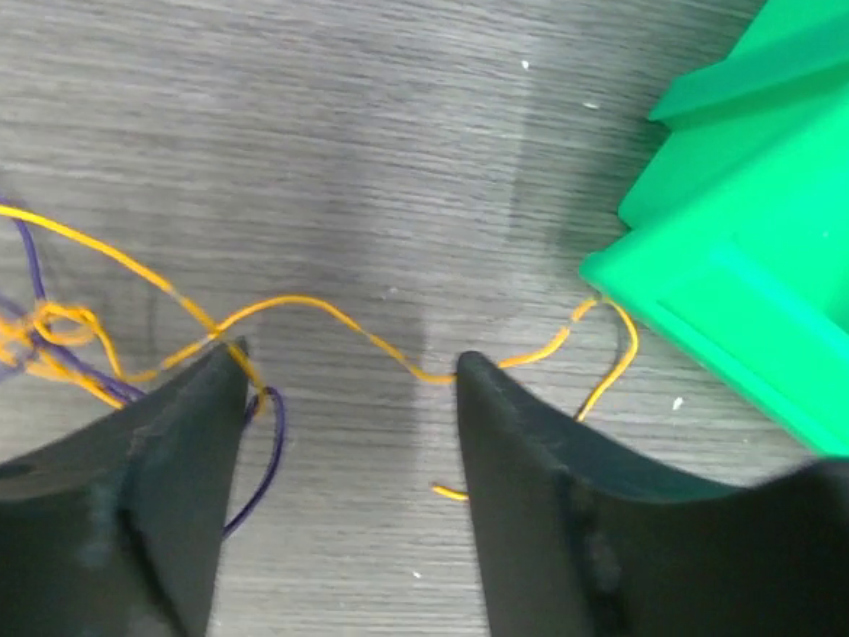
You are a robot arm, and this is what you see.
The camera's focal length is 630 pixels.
Moving straight along its axis, the tool tip reaches the level of the green plastic bin seen at 791,259 after 1.7 inches.
In the left-right direction, the green plastic bin seen at 791,259 is displaced from the claw by 5.1 inches to the right.
